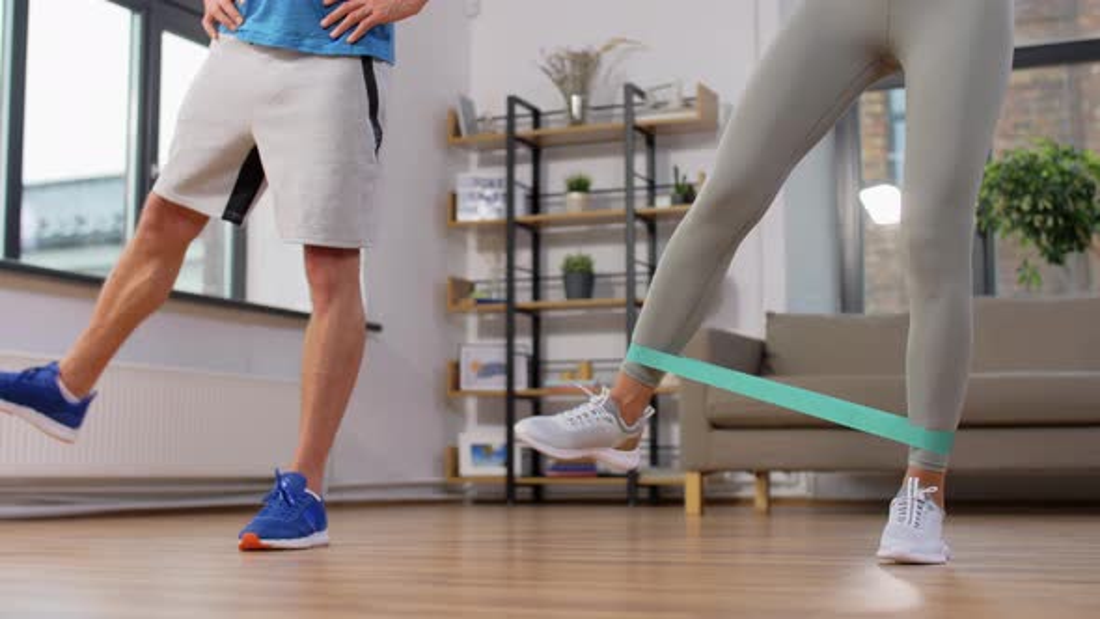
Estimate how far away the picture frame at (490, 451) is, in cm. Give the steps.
Edge pixels: (457, 447), (521, 448)
Real size: about 27.3 cm
Apparent size = sqrt((521 - 457)^2 + (448 - 447)^2) = 64 px
Focal length: about 1310 px
Depth = focal length * real size / apparent size = 1310 * 27.3 / 64 = 558.8 cm
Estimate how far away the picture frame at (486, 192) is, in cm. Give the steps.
Edge pixels: (454, 194), (528, 194)
Real size: about 32.2 cm
Apparent size = 528 - 454 = 74 px
Depth = focal length * real size / apparent size = 1310 * 32.2 / 74 = 570.0 cm
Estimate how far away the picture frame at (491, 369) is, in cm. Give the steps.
Edge pixels: (459, 366), (528, 366)
Real size: about 30.0 cm
Apparent size = 528 - 459 = 69 px
Depth = focal length * real size / apparent size = 1310 * 30.0 / 69 = 569.6 cm
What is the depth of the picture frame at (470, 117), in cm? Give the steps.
Edge pixels: (464, 94), (471, 135)
Real size: about 18.5 cm
Apparent size = sqrt((471 - 464)^2 + (135 - 94)^2) = 42 px
Depth = focal length * real size / apparent size = 1310 * 18.5 / 42 = 577.0 cm
